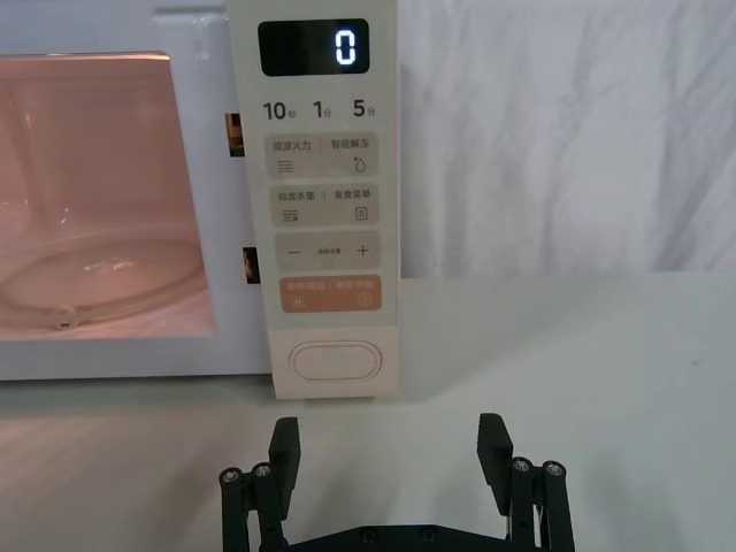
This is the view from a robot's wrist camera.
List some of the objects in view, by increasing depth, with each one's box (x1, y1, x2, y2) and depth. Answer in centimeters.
white microwave oven: [0, 0, 400, 398], 23.9 cm
white curtain: [399, 0, 736, 276], 52.3 cm

